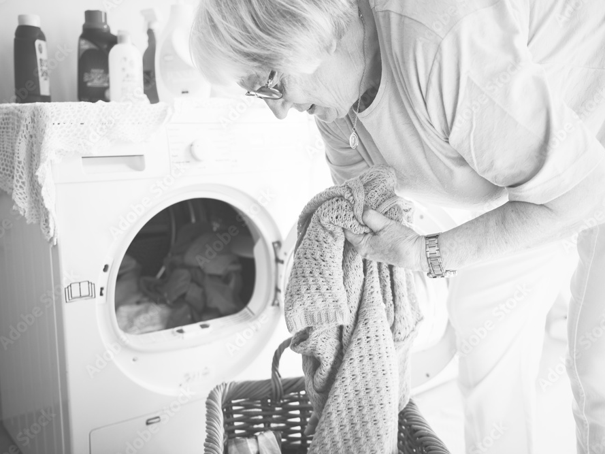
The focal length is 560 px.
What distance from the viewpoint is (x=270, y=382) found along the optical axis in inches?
45.7

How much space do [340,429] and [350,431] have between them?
0.02 metres

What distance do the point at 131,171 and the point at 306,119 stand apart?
0.50 meters

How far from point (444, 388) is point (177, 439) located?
97 centimetres

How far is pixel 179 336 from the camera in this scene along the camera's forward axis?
4.63ft

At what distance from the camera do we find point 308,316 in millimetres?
934

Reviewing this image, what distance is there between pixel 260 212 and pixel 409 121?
68 cm

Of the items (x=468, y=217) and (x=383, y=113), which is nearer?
(x=383, y=113)

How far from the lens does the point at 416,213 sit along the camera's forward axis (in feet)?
5.18

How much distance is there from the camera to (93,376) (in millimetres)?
1257

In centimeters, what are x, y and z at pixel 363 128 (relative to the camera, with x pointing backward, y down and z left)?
(-97, -17, -11)

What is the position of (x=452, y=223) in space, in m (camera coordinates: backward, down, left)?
(-1.62, -0.01, -0.44)

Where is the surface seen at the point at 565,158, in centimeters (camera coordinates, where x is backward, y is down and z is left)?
(-70, -9, -33)

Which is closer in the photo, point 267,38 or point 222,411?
point 267,38

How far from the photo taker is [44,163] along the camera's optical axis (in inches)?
43.6

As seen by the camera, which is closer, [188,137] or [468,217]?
[188,137]

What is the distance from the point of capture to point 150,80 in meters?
1.65

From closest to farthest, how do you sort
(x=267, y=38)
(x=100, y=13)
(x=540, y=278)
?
(x=267, y=38)
(x=540, y=278)
(x=100, y=13)

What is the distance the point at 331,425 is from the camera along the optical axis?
967 mm

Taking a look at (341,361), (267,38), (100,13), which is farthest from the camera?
(100,13)

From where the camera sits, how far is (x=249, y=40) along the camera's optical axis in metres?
0.76

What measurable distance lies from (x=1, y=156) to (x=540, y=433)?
1649 millimetres

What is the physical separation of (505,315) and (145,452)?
91 cm
